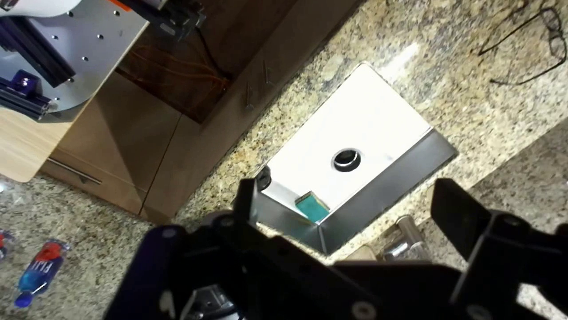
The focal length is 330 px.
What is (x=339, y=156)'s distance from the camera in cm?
102.9

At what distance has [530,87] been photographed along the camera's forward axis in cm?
75.4

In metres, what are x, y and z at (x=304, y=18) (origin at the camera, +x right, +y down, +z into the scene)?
(0.055, -0.429, 0.987)

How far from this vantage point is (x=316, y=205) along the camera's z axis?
1.11 metres

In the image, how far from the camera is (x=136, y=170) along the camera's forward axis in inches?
42.25

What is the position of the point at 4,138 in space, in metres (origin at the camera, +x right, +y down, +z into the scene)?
(-0.429, -0.035, 0.497)

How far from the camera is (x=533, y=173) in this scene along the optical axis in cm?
80.1

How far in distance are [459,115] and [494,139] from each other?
13.7cm

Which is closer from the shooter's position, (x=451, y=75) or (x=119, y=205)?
(x=451, y=75)

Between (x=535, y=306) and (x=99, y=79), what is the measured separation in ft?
2.96

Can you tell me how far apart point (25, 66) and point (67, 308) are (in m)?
0.98

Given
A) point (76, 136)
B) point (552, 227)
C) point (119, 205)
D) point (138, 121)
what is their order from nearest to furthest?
point (552, 227)
point (119, 205)
point (76, 136)
point (138, 121)

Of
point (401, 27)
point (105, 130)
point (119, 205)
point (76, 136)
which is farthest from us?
point (105, 130)

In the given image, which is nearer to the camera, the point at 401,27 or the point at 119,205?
the point at 401,27

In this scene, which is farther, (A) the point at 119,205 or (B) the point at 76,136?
(B) the point at 76,136

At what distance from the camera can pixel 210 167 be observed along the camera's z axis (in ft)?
2.83

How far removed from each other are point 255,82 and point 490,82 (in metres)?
0.63

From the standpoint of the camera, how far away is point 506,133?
0.82 m

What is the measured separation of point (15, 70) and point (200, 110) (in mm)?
1172

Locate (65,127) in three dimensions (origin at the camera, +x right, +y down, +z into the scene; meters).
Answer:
(-0.336, -0.050, 0.498)

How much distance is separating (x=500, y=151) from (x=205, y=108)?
124.3 cm

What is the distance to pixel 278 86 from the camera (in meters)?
0.75

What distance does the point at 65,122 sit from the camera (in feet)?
1.61
